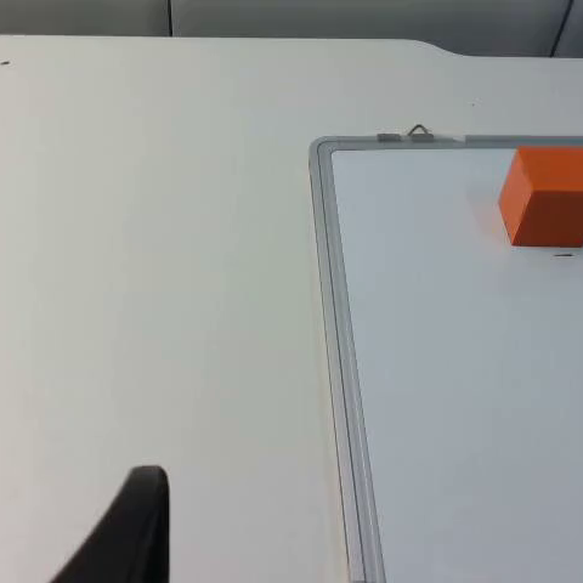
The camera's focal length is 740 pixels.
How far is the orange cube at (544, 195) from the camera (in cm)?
51.3
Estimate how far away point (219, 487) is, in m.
0.417
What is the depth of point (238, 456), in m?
0.431
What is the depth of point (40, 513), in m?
0.407
